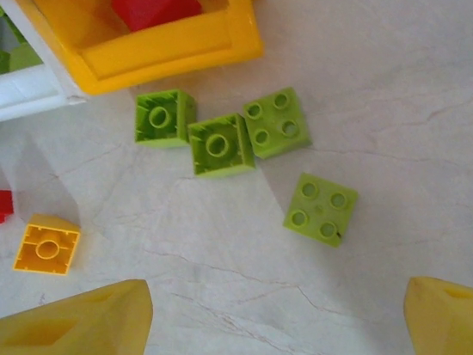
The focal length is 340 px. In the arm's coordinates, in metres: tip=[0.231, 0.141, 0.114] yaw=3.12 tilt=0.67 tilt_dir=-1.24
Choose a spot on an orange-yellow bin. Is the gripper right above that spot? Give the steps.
Orange-yellow bin: at (172, 47)
Spot straight below the gripper: (324, 258)
Gap right in the image ≈ -0.076 m
Gap up in the image ≈ 0.118 m
Image right, in the arm's axes = (cos(yaw), sin(yaw)) = (cos(3.12), sin(3.12)) = (-1.000, 0.022)
Image up, in the arm's axes = (-sin(yaw), cos(yaw)) = (-0.022, -1.000)
Move = gap right × image right + gap up × image up = -0.076 × (-1.000, 0.022) + 0.118 × (-0.022, -1.000) = (0.073, -0.120) m
Target = tip + move = (0.231, 0.141) + (0.073, -0.120) = (0.304, 0.021) m
Length of the move = √(0.073² + (-0.120)²) = 0.140 m
Lined up (within 0.02 m)? 0.140 ≥ 0.02, so no
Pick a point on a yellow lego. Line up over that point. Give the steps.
Yellow lego: at (46, 245)
Spot straight below the gripper: (324, 258)
Gap right in the image ≈ -0.184 m
Gap up in the image ≈ 0.007 m
Image right, in the arm's axes = (cos(yaw), sin(yaw)) = (cos(3.12), sin(3.12)) = (-1.000, 0.022)
Image up, in the arm's axes = (-sin(yaw), cos(yaw)) = (-0.022, -1.000)
Move = gap right × image right + gap up × image up = -0.184 × (-1.000, 0.022) + 0.007 × (-0.022, -1.000) = (0.184, -0.011) m
Target = tip + move = (0.231, 0.141) + (0.184, -0.011) = (0.415, 0.130) m
Length of the move = √(0.184² + (-0.011)²) = 0.184 m
Lined up before moving (within 0.02 m)? 0.184 ≥ 0.02, so no
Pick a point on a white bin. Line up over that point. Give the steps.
White bin: at (30, 90)
Spot straight below the gripper: (324, 258)
Gap right in the image ≈ -0.182 m
Gap up in the image ≈ 0.108 m
Image right, in the arm's axes = (cos(yaw), sin(yaw)) = (cos(3.12), sin(3.12)) = (-1.000, 0.022)
Image up, in the arm's axes = (-sin(yaw), cos(yaw)) = (-0.022, -1.000)
Move = gap right × image right + gap up × image up = -0.182 × (-1.000, 0.022) + 0.108 × (-0.022, -1.000) = (0.180, -0.112) m
Target = tip + move = (0.231, 0.141) + (0.180, -0.112) = (0.411, 0.029) m
Length of the move = √(0.180² + (-0.112)²) = 0.212 m
Lined up before moving (within 0.02 m)? 0.212 ≥ 0.02, so no
